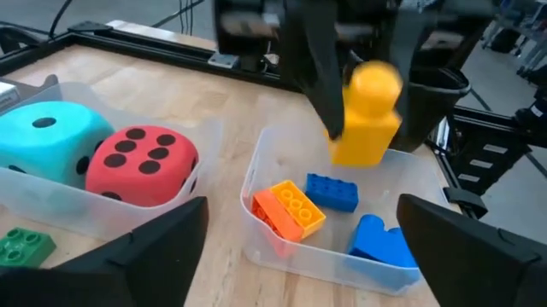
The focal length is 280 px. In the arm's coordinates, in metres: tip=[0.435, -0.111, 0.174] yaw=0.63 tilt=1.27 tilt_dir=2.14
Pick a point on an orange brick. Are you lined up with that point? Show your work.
Orange brick: at (290, 209)
Where the gripper would land if lowered vertically: below the picture
Offset right in the picture: about 0.032 m
Offset up in the picture: about 0.122 m
Picture right, in the arm's axes = (cos(yaw), sin(yaw)) = (cos(0.63), sin(0.63)) = (0.808, 0.589)
Picture up, in the arm's axes = (-sin(yaw), cos(yaw)) = (-0.589, 0.808)
Move = offset right * picture right + offset up * picture up = 0.032 * (0.808, 0.589) + 0.122 * (-0.589, 0.808) = (-0.046, 0.117) m
Target = tip + move = (0.435, -0.111) + (-0.046, 0.117) = (0.389, 0.006) m
Distance to move = sqrt((-0.046)^2 + 0.117^2) = 0.126 m
Lined up (within 0.02 m)? 0.126 >= 0.02, so no
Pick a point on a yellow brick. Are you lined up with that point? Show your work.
Yellow brick: at (367, 115)
Where the gripper would land if lowered vertically: below the picture
Offset right in the picture: about 0.036 m
Offset up in the picture: about 0.056 m
Picture right, in the arm's axes = (cos(yaw), sin(yaw)) = (cos(0.63), sin(0.63)) = (0.808, 0.589)
Picture up, in the arm's axes = (-sin(yaw), cos(yaw)) = (-0.589, 0.808)
Move = offset right * picture right + offset up * picture up = 0.036 * (0.808, 0.589) + 0.056 * (-0.589, 0.808) = (-0.004, 0.066) m
Target = tip + move = (0.435, -0.111) + (-0.004, 0.066) = (0.431, -0.045) m
Distance to move = sqrt((-0.004)^2 + 0.066^2) = 0.066 m
Lined up (within 0.02 m)? 0.066 >= 0.02, so no
